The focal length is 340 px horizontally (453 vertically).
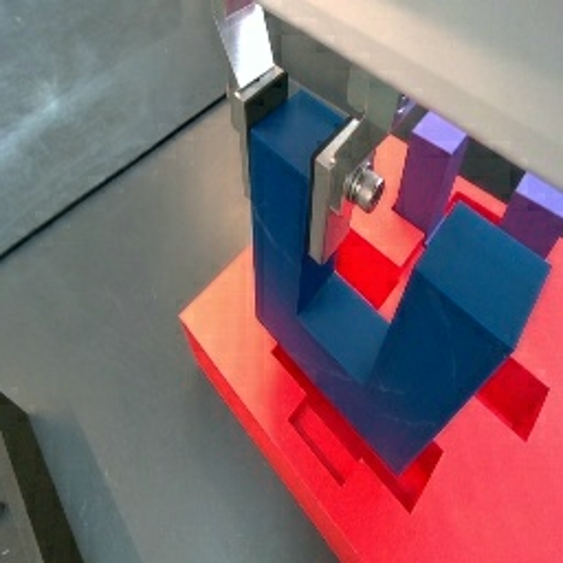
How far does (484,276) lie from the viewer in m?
0.10

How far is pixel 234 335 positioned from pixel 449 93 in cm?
18.5

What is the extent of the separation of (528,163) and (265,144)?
0.281ft

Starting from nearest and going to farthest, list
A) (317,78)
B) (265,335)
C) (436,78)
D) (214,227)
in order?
(436,78) < (265,335) < (214,227) < (317,78)

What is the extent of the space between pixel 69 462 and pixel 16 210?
8.68 inches

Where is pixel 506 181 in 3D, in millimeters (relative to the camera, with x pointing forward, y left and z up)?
(336, -229, 74)

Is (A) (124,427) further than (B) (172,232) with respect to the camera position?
No

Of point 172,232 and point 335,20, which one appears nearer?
point 335,20

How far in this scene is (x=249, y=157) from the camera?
140 mm

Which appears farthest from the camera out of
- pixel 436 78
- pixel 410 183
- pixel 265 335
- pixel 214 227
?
pixel 214 227

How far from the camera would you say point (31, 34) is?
0.37 m

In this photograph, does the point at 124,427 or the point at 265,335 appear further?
the point at 124,427

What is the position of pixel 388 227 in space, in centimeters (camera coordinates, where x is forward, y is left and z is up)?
(26.9, -8.9, 3.2)

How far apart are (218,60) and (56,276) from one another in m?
0.29

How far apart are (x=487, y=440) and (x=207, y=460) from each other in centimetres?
17.9

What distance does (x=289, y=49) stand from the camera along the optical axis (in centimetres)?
44.7

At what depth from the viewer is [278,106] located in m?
0.14

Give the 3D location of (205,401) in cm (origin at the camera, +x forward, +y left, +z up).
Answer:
(26.8, 5.5, -7.1)

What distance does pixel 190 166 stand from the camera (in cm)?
40.3

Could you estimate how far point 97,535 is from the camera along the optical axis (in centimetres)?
22.9

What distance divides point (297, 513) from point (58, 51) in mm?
426

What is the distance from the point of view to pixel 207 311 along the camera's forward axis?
9.55 inches

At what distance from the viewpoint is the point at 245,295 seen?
0.810 ft
